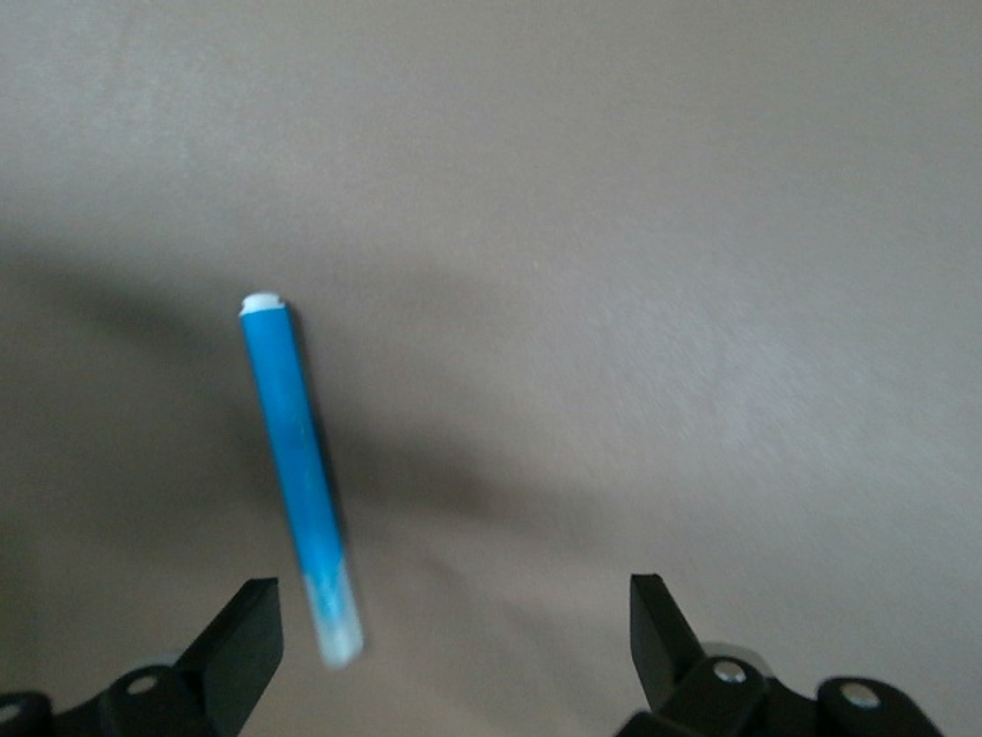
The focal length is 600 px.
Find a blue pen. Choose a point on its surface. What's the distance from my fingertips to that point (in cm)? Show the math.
Where the fingertips would meet: at (455, 587), depth: about 16.4 cm
Blue pen: at (304, 478), depth: about 20.2 cm
Forward = object depth - fingertip depth = 20.2 - 16.4 = 3.8 cm
Right of the fingertips: about -5.4 cm
Down from the fingertips: about -2.3 cm
Total distance = sqrt(forward^2 + right^2 + down^2) = sqrt(3.8^2 + (-5.4)^2 + (-2.3)^2) = 7.0 cm
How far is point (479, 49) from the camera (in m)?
0.201
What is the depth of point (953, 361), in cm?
20.9
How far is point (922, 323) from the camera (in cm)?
20.8
